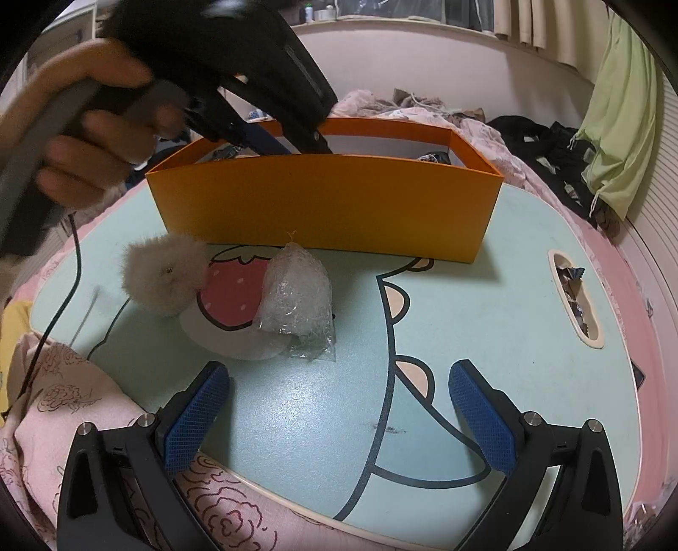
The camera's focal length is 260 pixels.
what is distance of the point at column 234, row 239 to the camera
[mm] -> That's 182 mm.
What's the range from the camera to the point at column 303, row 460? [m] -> 0.093 m from the camera.
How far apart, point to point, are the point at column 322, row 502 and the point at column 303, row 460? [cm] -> About 2.1 cm, straight-line.
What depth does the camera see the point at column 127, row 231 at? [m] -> 0.226 m or so.
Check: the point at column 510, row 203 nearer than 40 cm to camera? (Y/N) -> Y
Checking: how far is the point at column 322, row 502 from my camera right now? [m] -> 0.080 m.
